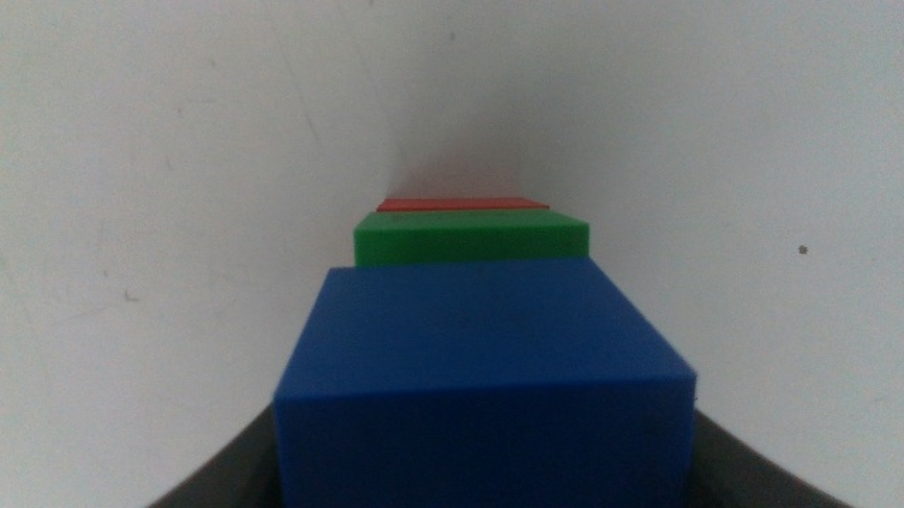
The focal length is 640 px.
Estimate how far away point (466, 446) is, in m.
0.08
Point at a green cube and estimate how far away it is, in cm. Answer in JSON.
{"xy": [472, 234], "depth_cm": 13.5}
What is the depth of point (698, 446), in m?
0.09
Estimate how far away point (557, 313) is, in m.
0.10
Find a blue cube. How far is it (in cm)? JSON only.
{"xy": [485, 388], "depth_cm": 8.1}
